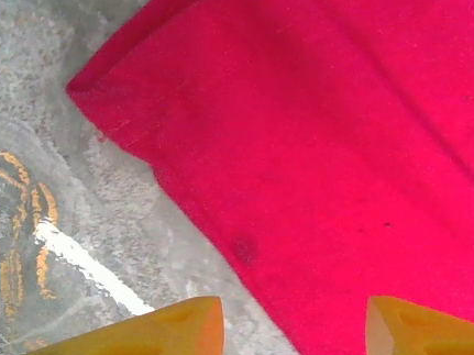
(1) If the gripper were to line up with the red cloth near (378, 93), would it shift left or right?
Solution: Right, no doubt.
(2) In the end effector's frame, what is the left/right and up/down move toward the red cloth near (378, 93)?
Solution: You'd move 1.3 inches right and 0.9 inches up.
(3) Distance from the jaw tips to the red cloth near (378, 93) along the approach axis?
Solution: The red cloth near (378, 93) is 3.5 inches ahead.
